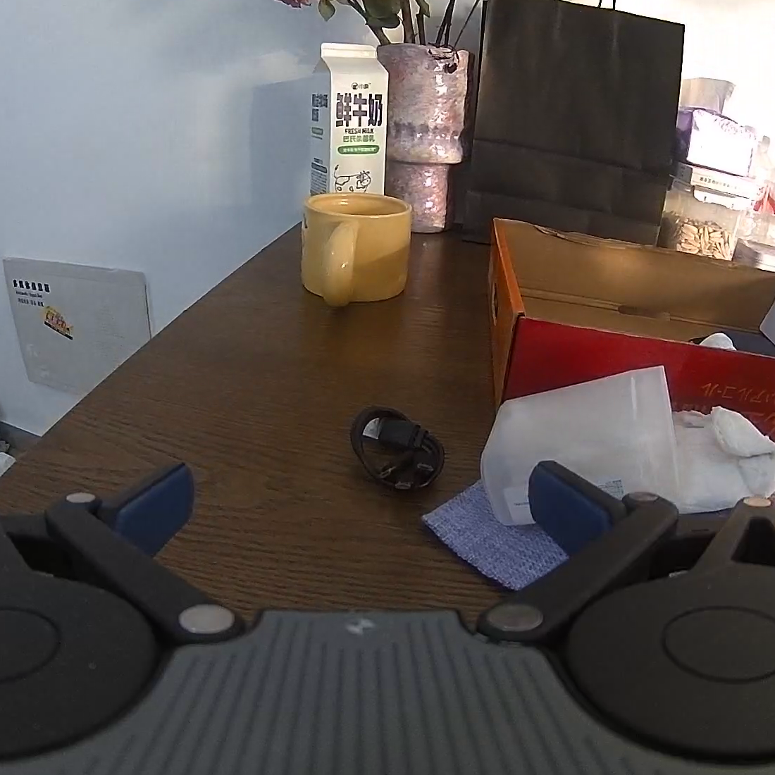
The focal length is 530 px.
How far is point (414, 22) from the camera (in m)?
0.543
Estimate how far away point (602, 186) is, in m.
0.582
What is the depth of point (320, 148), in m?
0.591
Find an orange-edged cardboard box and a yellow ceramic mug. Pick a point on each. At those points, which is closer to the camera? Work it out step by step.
Orange-edged cardboard box: pixel (578, 306), depth ≈ 46.7 cm
Yellow ceramic mug: pixel (356, 236), depth ≈ 40.3 cm
Comparison: 40.3 < 46.7
Closer to the camera: yellow ceramic mug
